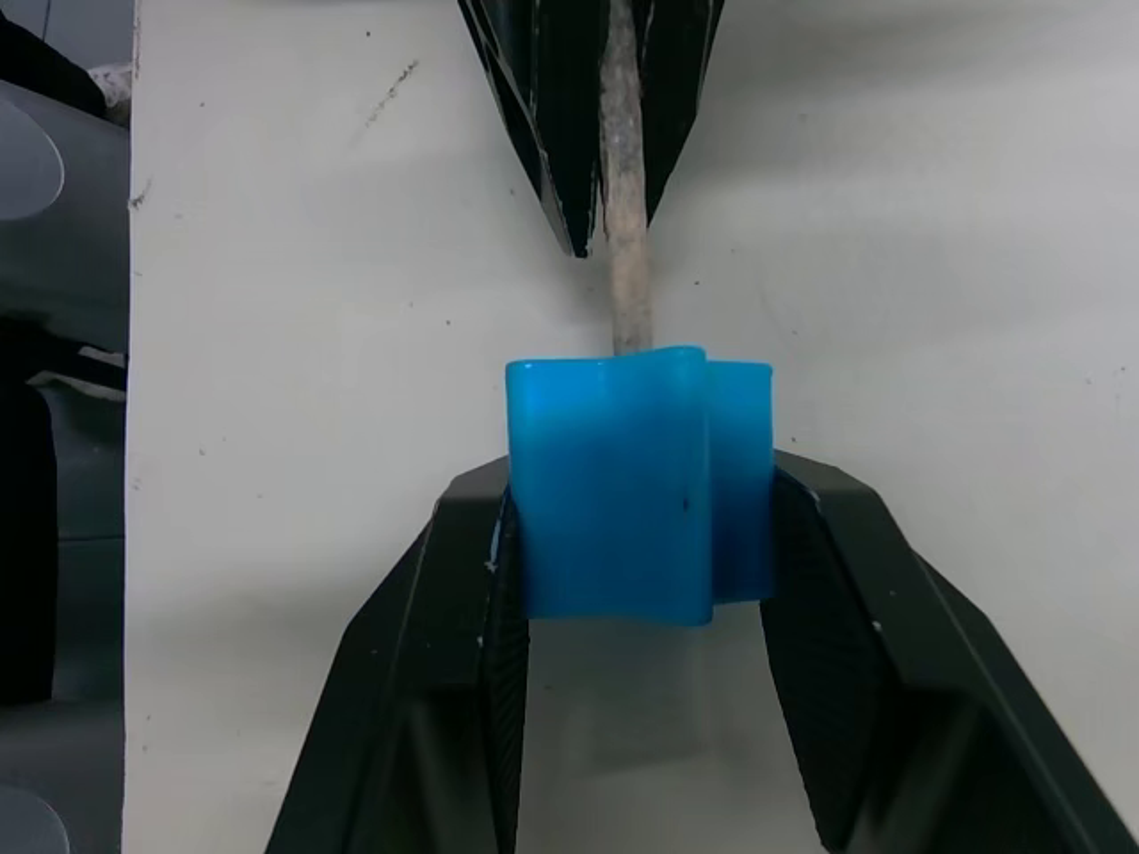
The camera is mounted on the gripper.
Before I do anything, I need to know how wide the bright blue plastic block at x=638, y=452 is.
approximately 3.0 centimeters
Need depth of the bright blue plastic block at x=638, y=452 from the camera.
approximately 7.5 centimeters
